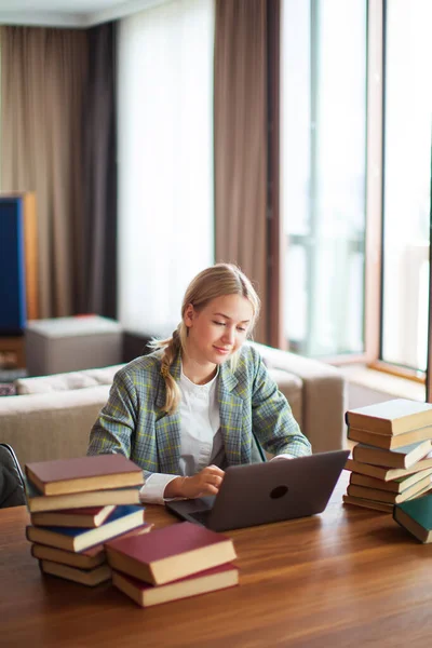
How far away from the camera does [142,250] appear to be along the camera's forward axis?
20.1ft

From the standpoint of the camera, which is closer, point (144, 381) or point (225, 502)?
point (225, 502)

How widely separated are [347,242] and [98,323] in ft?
5.65

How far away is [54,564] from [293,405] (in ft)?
5.59

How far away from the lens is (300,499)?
1.63 metres

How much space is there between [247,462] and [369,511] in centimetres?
43

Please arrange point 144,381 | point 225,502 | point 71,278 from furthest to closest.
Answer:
point 71,278 > point 144,381 > point 225,502

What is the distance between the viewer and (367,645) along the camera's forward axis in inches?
47.1

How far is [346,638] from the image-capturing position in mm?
1215

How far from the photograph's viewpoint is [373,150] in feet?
14.9

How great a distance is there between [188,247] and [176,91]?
1.04 m

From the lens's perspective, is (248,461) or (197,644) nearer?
(197,644)

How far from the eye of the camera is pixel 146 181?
601 centimetres

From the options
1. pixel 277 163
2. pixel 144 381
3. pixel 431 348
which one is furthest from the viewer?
pixel 277 163

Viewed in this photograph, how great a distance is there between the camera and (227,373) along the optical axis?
6.90ft

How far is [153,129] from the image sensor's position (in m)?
5.88

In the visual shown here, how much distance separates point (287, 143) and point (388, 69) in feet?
2.19

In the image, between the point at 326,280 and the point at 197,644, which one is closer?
the point at 197,644

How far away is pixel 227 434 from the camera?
2064mm

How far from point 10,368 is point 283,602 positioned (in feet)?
15.2

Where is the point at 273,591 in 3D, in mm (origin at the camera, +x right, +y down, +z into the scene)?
(94, 434, 1358)

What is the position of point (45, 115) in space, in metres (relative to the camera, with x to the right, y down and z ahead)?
(-1.31, -1.61, 6.46)

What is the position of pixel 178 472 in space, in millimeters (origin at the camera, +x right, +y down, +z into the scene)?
(-91, 361, 2035)
